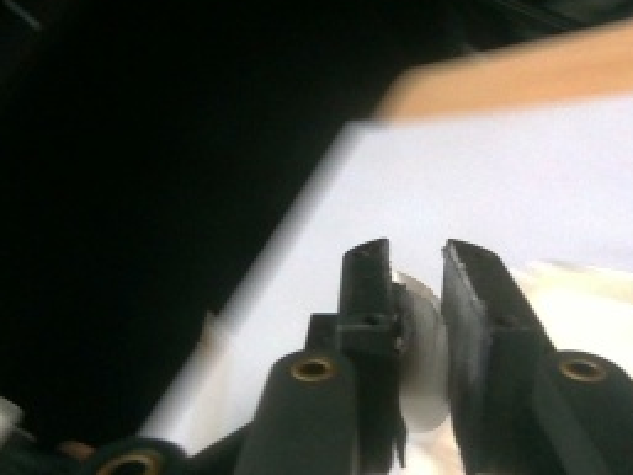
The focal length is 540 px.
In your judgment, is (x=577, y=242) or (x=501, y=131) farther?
(x=501, y=131)

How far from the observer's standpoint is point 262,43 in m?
0.97

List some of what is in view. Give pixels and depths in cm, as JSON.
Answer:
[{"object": "small white marshmallow", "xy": [422, 355], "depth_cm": 9.2}]

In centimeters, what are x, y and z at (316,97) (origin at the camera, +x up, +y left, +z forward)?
(26.9, -0.3, 104.5)

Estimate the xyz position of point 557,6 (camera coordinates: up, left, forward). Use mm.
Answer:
(596, -623, 1345)

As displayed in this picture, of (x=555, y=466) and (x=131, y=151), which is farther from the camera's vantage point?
(x=131, y=151)

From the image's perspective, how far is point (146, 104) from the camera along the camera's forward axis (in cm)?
92.6

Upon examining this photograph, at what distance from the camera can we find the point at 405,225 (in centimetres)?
42.3

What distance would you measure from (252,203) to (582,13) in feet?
3.21

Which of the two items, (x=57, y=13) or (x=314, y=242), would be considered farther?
(x=57, y=13)

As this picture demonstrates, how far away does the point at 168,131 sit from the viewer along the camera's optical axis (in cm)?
94.8

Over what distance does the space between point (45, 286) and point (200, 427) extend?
1.883ft

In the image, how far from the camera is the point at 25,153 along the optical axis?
2.911 feet

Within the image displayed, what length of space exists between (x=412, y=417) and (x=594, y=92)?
345 millimetres

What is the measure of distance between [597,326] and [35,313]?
90.8 centimetres

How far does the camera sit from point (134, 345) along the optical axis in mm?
991

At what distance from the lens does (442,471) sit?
0.880 feet

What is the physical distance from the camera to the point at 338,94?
106.5 centimetres
